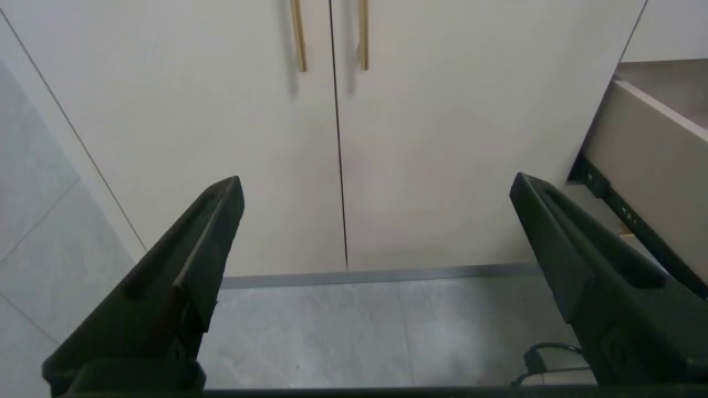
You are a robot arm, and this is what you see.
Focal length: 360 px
depth of the white cabinet doors near (444,132)
About 56.7 centimetres

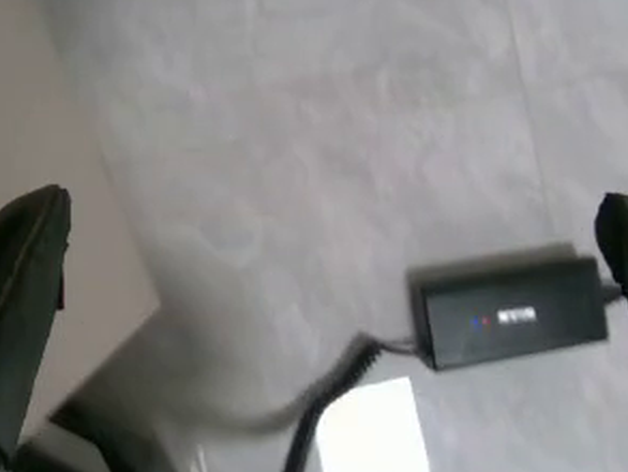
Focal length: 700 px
depth of the spot at pixel (279,151)
About 78.7 centimetres

